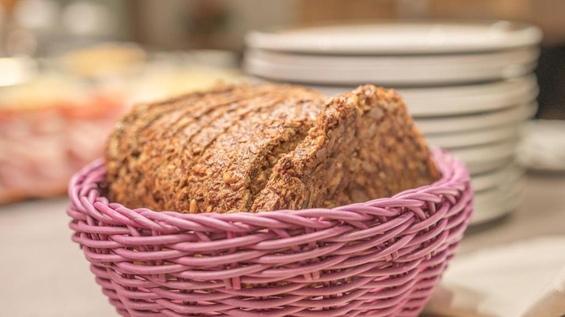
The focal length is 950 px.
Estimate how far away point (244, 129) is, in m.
0.472
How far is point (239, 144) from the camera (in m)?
0.462
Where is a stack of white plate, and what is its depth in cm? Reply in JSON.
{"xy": [428, 80], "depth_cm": 64.7}
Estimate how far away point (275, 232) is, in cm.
41.3
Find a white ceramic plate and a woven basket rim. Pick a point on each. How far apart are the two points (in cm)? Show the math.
White ceramic plate: at (396, 39), depth ~ 67.2 cm
Woven basket rim: at (405, 197), depth ~ 44.3 cm
Gap across the image ~ 9.4 cm
Depth gap = 67.2 - 44.3 = 22.9 cm
Total distance = sqrt(gap across the image**2 + depth gap**2) = sqrt(9.4**2 + 22.9**2) = 24.8 cm
